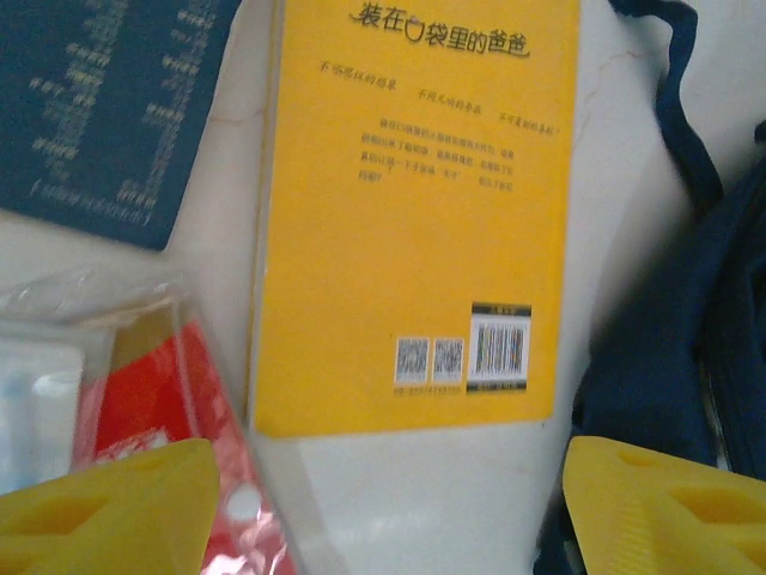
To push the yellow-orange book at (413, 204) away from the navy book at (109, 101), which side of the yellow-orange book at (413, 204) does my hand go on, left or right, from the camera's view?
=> Left
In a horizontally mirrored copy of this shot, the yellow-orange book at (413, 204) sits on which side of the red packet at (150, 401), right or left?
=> Left
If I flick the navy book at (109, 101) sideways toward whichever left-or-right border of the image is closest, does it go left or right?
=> Left
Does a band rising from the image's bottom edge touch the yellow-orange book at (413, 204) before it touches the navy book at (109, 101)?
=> Yes
